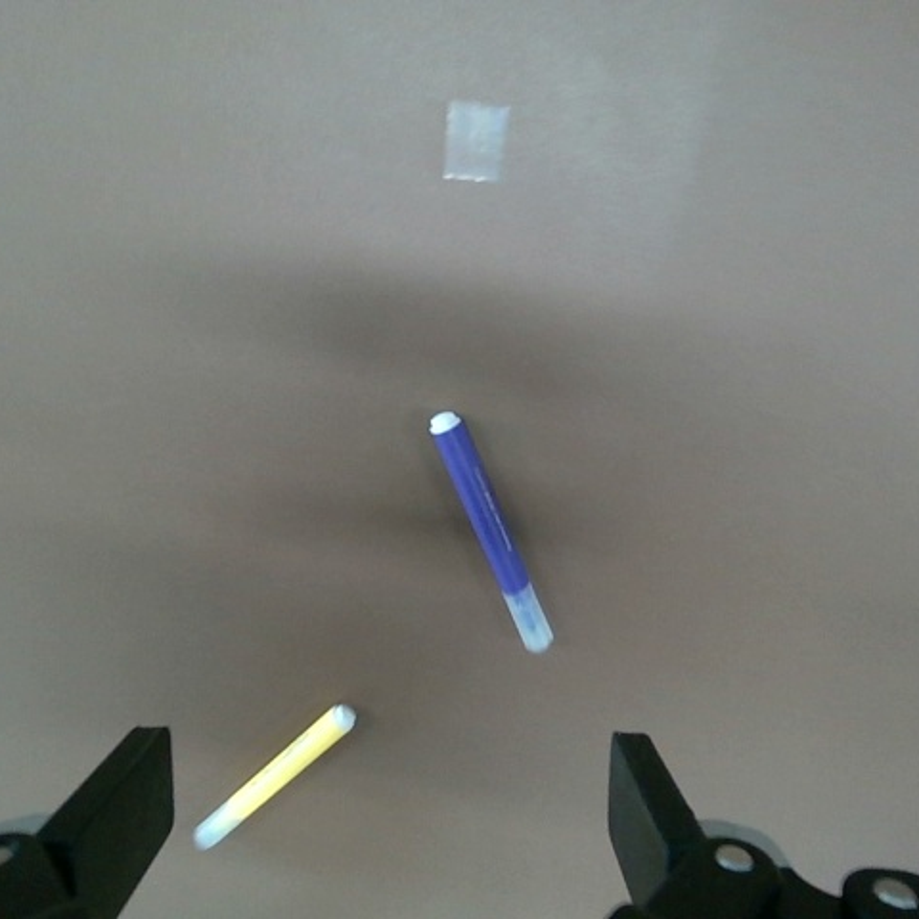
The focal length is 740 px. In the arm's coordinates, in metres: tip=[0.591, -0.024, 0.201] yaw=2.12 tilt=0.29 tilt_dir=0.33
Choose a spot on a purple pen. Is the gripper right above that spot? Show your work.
Purple pen: at (448, 431)
Spot straight below the gripper: (444, 445)
Offset right in the image ~ 0.003 m
Offset up in the image ~ 0.006 m
Image right, in the arm's axes = (cos(yaw), sin(yaw)) = (cos(2.12), sin(2.12)) = (-0.522, 0.853)
Image up, in the arm's axes = (-sin(yaw), cos(yaw)) = (-0.853, -0.522)
Move = offset right * image right + offset up * image up = 0.003 * (-0.522, 0.853) + 0.006 * (-0.853, -0.522) = (-0.007, -0.001) m
New position = tip + move = (0.591, -0.024) + (-0.007, -0.001) = (0.584, -0.025) m
Length of the move = sqrt((-0.007)**2 + (-0.001)**2) = 0.007 m
Lined up (within 0.02 m)? 0.007 < 0.02, so yes
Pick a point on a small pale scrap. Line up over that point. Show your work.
Small pale scrap: at (475, 123)
Spot straight below the gripper: (444, 445)
Offset right in the image ~ 0.015 m
Offset up in the image ~ 0.140 m
Image right, in the arm's axes = (cos(yaw), sin(yaw)) = (cos(2.12), sin(2.12)) = (-0.522, 0.853)
Image up, in the arm's axes = (-sin(yaw), cos(yaw)) = (-0.853, -0.522)
Move = offset right * image right + offset up * image up = 0.015 * (-0.522, 0.853) + 0.140 * (-0.853, -0.522) = (-0.127, -0.060) m
New position = tip + move = (0.591, -0.024) + (-0.127, -0.060) = (0.464, -0.084) m
Length of the move = sqrt((-0.127)**2 + (-0.060)**2) = 0.140 m
Already lined up (within 0.02 m)? 0.140 >= 0.02, so no
